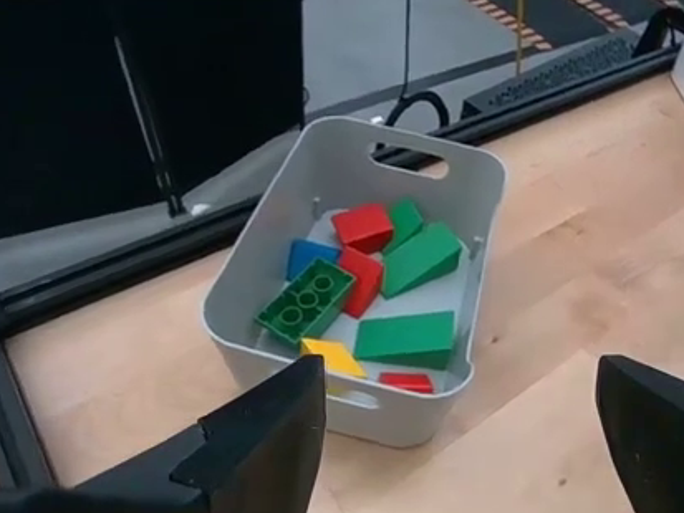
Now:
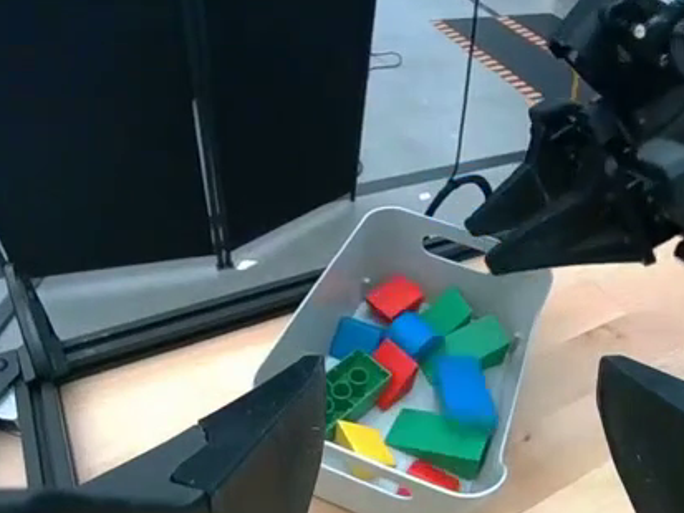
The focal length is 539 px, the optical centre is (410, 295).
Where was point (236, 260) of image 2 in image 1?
[188, 205]
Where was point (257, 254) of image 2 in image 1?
[210, 196]
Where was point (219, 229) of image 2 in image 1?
[165, 174]
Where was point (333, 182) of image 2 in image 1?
[279, 111]
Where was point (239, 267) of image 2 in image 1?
[192, 211]
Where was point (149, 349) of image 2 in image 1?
[96, 293]
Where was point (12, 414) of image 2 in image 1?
out of view
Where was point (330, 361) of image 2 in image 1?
[288, 285]
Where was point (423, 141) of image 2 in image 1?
[369, 60]
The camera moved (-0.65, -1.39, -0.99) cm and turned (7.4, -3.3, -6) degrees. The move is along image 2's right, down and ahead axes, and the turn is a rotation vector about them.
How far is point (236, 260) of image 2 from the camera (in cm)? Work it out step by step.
In image 1: (188, 205)
Lens distortion: small
Corrected for the turn = (188, 205) rotated by (-7.4, 3.3, 6) degrees = (233, 256)
Parallax in y = 256 - 260 = -4 px, too small to triangulate
Estimated depth ~ 164.4 cm
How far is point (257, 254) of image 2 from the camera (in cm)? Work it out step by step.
In image 1: (210, 196)
Lens distortion: small
Corrected for the turn = (210, 196) rotated by (-7.4, 3.3, 6) degrees = (255, 250)
Parallax in y = 250 - 254 = -4 px, too small to triangulate
Estimated depth ~ 167.5 cm
